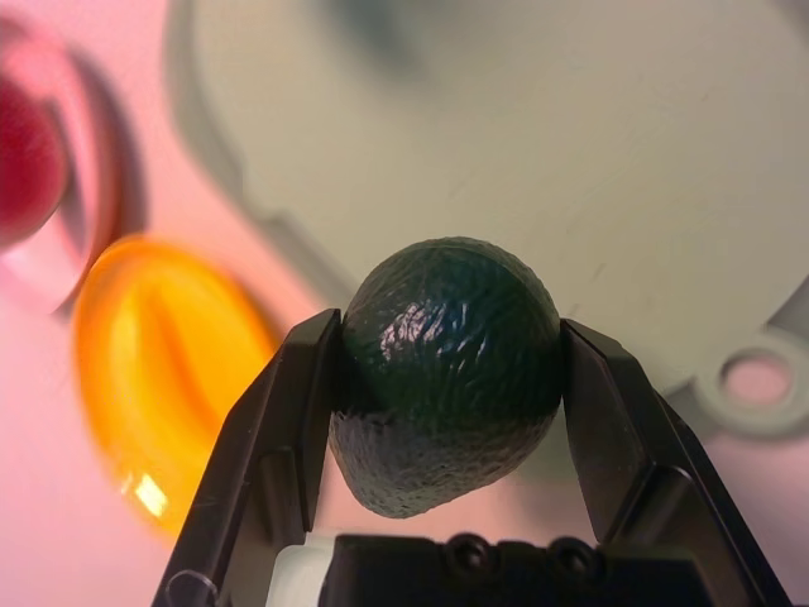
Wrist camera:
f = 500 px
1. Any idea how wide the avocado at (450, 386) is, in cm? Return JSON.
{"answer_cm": 5.0}
